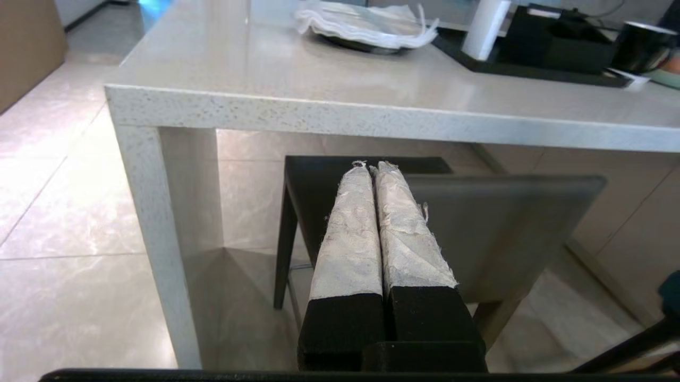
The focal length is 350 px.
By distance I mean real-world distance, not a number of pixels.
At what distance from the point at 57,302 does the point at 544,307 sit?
65.58 inches

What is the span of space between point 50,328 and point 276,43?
105.1 cm

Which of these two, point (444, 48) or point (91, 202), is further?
point (91, 202)

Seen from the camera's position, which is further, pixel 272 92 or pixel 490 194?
pixel 490 194

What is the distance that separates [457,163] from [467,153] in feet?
0.57

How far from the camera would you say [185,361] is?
61.6 cm

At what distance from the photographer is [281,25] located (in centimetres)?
58.4

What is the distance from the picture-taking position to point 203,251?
0.68 meters

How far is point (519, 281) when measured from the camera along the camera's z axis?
23.02 inches

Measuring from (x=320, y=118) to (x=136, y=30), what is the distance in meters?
3.57

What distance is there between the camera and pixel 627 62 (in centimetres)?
71.5

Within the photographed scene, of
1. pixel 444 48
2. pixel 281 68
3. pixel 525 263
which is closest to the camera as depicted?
pixel 281 68

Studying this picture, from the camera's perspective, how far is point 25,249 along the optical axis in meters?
1.16

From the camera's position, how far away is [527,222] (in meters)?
0.48

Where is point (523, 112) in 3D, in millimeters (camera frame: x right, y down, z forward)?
(242, -110, 455)

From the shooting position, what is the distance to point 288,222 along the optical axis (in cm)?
89.1

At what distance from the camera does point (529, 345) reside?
3.867ft

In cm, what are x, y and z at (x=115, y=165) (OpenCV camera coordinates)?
(-103.9, -13.6, 157.9)

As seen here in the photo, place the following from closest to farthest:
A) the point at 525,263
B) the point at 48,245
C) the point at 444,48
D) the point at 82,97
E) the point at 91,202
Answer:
the point at 525,263 → the point at 444,48 → the point at 48,245 → the point at 91,202 → the point at 82,97

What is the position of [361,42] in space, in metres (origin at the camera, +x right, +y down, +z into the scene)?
(0.032, -0.235, 0.529)

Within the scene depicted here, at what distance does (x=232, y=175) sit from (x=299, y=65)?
130.1 centimetres

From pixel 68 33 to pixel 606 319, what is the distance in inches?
157.28

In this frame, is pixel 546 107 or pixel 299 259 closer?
pixel 546 107
